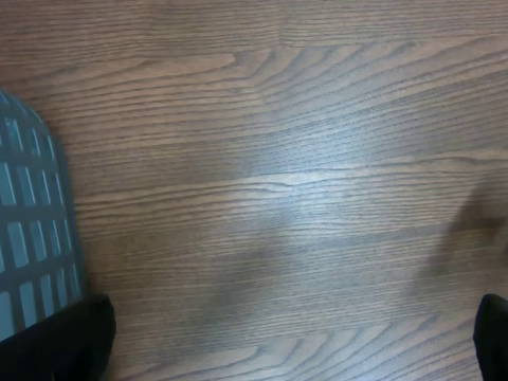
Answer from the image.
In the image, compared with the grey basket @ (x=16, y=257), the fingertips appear lower.
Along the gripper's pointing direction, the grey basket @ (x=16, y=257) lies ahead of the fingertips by 9.0 cm.
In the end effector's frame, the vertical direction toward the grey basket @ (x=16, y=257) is down.
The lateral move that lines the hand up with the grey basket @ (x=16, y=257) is 15.8 cm to the left.
